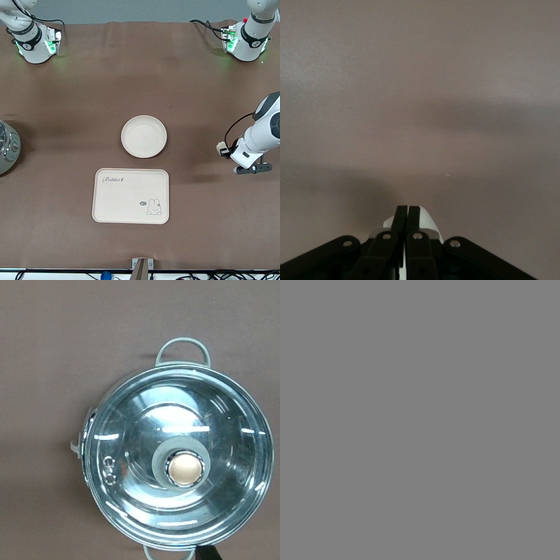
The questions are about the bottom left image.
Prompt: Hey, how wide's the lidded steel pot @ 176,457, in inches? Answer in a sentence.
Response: The estimated width of the lidded steel pot @ 176,457 is 9.5 in.

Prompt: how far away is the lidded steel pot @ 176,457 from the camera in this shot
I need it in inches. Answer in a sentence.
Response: From the lens, the lidded steel pot @ 176,457 is about 16.9 in away.

